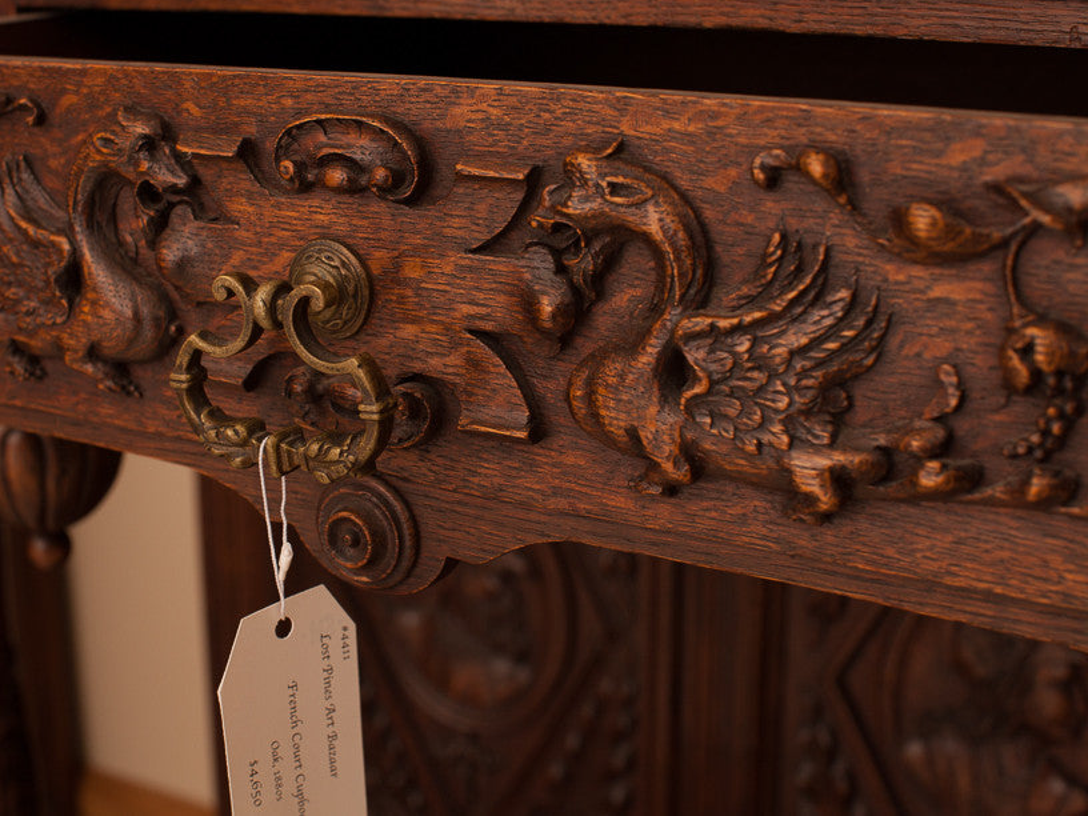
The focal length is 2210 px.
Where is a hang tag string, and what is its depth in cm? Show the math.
Location: (268, 524)
Edges: (264, 436), (286, 616)
Size in the image = sqrt((286 - 264)^2 + (616 - 436)^2) = 181 px
True size ≈ 7.8 cm
Depth = focal length * true size / size in the image = 2210 * 7.8 / 181 = 95.2 cm
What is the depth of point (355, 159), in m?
0.862
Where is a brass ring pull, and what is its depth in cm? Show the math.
Location: (302, 322)
Edges: (280, 474), (312, 242)
Size in the image = sqrt((312 - 280)^2 + (474 - 242)^2) = 234 px
True size ≈ 9.3 cm
Depth = focal length * true size / size in the image = 2210 * 9.3 / 234 = 87.8 cm
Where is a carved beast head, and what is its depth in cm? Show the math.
Location: (604, 212)
Edges: (538, 243), (668, 183)
Size in the image = sqrt((668 - 538)^2 + (243 - 183)^2) = 143 px
True size ≈ 5.3 cm
Depth = focal length * true size / size in the image = 2210 * 5.3 / 143 = 81.9 cm
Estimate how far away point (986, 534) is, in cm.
79.9
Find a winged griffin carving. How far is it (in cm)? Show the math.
Location: (724, 350)
Edges: (544, 194), (932, 494)
Size in the image = sqrt((932 - 544)^2 + (494 - 194)^2) = 490 px
True size ≈ 18.0 cm
Depth = focal length * true size / size in the image = 2210 * 18.0 / 490 = 81.2 cm
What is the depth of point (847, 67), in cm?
108.0
